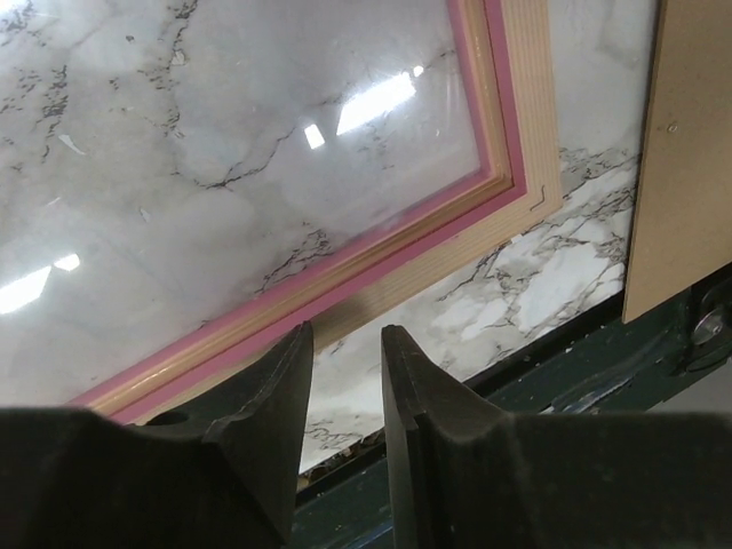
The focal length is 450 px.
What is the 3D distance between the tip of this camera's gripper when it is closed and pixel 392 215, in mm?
48

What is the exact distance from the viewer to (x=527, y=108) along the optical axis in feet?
0.484

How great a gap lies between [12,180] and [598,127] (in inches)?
8.08

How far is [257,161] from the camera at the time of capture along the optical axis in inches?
5.42

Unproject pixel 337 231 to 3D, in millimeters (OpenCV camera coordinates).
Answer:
(-11, -17, 161)

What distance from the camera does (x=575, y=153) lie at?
18.8 centimetres

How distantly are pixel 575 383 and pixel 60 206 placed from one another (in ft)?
0.934

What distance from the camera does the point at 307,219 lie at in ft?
0.504

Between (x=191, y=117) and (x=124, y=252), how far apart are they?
46 mm

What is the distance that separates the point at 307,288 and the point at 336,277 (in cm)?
1.2

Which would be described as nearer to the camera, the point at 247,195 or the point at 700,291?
the point at 247,195

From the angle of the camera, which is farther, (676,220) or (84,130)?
(676,220)

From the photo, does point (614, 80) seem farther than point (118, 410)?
Yes

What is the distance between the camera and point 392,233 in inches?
6.63

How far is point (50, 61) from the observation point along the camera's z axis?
10.7 cm

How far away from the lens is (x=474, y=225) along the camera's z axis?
0.160 m

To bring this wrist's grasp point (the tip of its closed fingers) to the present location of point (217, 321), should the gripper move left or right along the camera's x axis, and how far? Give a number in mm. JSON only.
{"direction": "left", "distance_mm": 47}

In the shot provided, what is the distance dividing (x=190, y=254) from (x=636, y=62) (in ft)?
0.606

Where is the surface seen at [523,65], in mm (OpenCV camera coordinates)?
(49, -68, 140)

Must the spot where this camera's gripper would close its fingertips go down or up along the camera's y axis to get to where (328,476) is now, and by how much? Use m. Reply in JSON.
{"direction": "down", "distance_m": 0.087}

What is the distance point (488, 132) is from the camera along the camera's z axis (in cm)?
16.2

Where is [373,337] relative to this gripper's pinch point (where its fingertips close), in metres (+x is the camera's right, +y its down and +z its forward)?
(0.008, 0.006, 0.045)

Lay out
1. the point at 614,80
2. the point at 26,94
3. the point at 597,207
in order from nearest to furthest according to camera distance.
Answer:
the point at 26,94 < the point at 614,80 < the point at 597,207

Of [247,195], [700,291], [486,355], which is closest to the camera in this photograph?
[247,195]

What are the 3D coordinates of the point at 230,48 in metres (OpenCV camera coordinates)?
(-0.037, -0.062, 0.120)

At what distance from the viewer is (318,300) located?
0.162 meters

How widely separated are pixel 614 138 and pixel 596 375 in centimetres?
16.2
